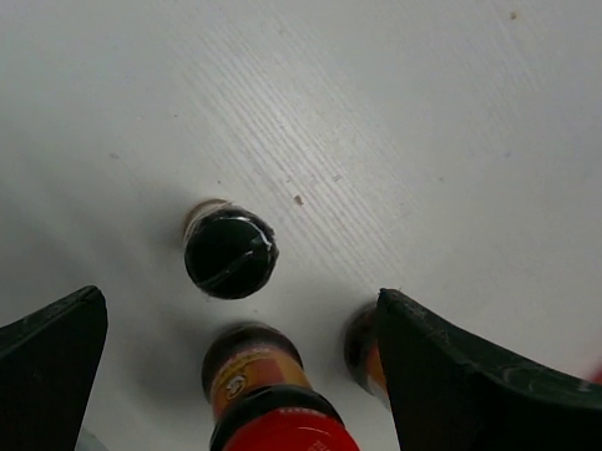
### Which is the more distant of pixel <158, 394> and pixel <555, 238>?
For pixel <158, 394> versus pixel <555, 238>, the deeper object is pixel <555, 238>.

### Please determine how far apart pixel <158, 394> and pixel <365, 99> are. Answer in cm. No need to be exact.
Between pixel <158, 394> and pixel <365, 99>, the distance is 24 centimetres.

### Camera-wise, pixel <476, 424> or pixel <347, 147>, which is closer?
Between pixel <476, 424> and pixel <347, 147>, the lens is nearest to pixel <476, 424>.

